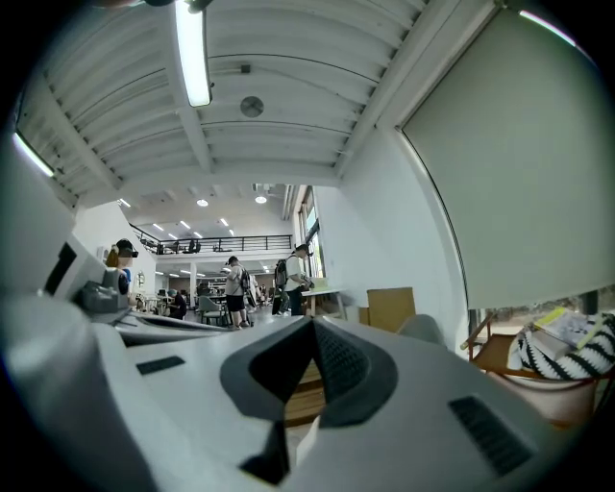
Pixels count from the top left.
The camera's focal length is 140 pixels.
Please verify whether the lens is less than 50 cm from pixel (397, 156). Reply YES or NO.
NO
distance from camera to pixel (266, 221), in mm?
4963 mm
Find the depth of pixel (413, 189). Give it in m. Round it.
1.02 m
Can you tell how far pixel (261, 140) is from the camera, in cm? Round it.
155 cm
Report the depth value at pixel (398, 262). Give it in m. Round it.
1.24 m
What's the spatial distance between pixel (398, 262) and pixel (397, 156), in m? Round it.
1.01 m
